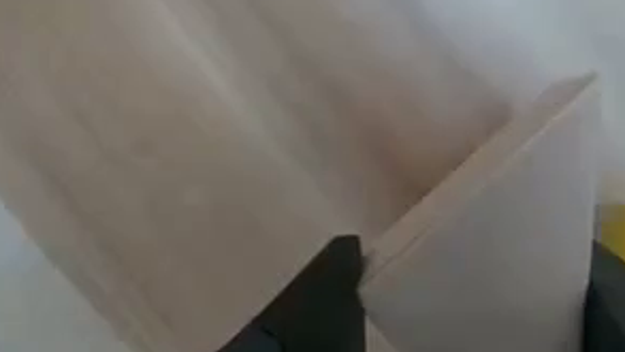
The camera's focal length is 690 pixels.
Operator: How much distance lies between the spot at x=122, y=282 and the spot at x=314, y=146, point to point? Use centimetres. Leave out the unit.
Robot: 4.3
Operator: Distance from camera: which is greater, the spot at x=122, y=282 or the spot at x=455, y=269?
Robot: spot at x=122, y=282
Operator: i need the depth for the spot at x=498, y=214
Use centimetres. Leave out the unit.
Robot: 7.9
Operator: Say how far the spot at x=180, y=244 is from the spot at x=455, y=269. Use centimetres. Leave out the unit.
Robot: 6.3
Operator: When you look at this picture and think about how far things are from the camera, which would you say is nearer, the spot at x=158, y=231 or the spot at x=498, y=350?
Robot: spot at x=498, y=350
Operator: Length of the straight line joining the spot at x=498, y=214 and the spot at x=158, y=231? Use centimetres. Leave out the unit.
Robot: 7.0
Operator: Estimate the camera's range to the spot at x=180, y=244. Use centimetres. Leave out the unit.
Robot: 12.8
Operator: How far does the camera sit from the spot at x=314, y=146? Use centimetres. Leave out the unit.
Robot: 12.6
